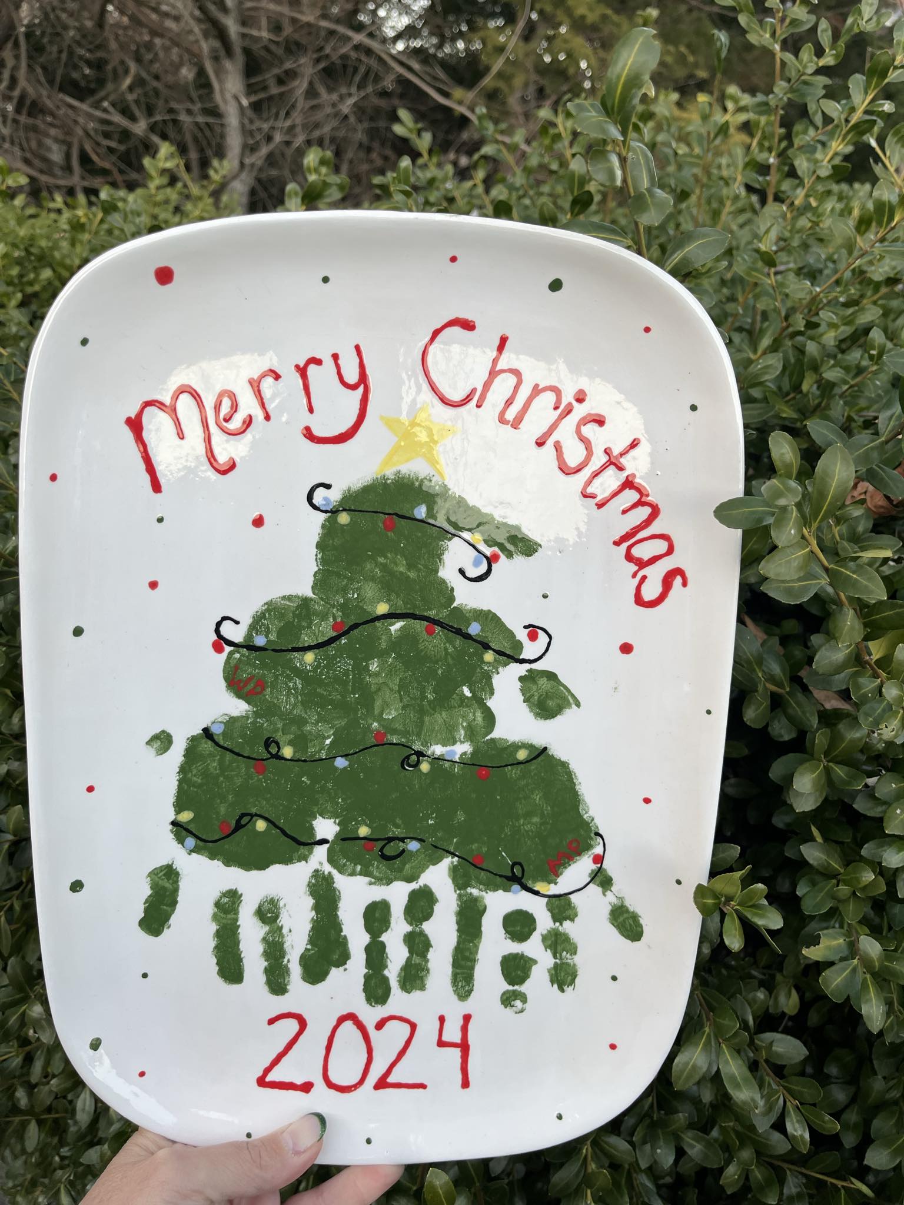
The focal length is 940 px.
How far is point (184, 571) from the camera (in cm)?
37.8
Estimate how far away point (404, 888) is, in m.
0.382
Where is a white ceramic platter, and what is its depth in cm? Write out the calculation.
Location: (376, 676)
Edge pixels: (362, 1161), (384, 213)
Apparent span = √((384 - 362)² + (1161 - 213)²) = 948 px
Actual span ≈ 38.0 cm
Depth = focal length · actual span / apparent span = 940 · 38.0 / 948 = 37.7 cm
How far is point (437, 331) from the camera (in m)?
0.372
